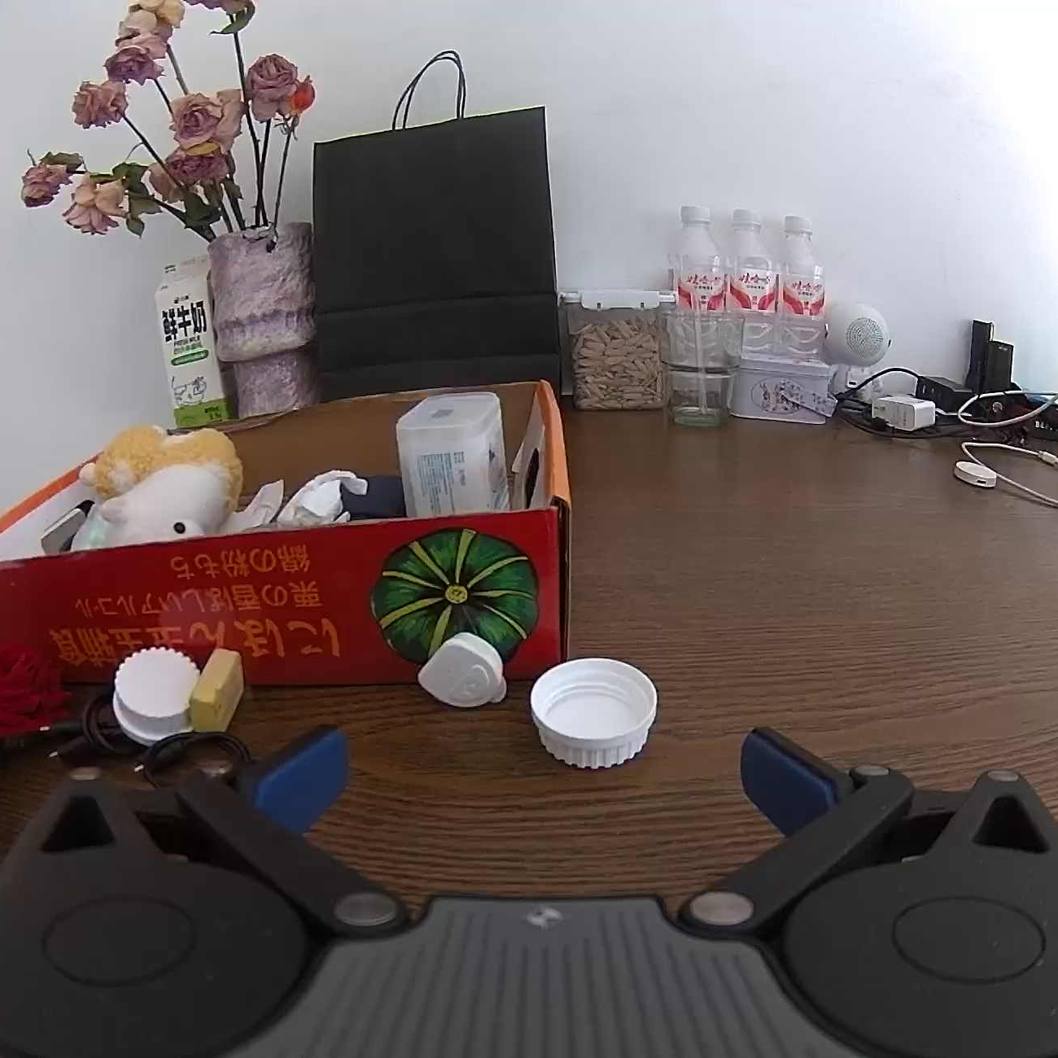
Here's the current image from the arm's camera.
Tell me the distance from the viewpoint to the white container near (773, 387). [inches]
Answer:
about 21.6 in
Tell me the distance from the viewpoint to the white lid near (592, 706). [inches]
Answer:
about 7.7 in
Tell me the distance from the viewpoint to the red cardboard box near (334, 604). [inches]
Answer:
about 8.1 in
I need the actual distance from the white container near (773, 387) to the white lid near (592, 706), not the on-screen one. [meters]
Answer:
about 0.475 m
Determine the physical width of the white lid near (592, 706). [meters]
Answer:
about 0.039 m
